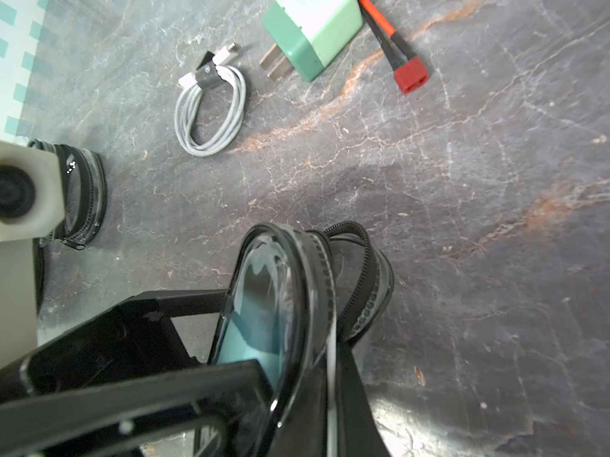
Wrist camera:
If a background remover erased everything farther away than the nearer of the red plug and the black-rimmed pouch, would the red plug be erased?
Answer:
No.
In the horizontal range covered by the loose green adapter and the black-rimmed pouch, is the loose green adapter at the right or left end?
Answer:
Right.
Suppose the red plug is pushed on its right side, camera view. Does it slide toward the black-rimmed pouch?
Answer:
Yes.
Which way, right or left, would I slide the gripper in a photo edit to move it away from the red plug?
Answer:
Left.
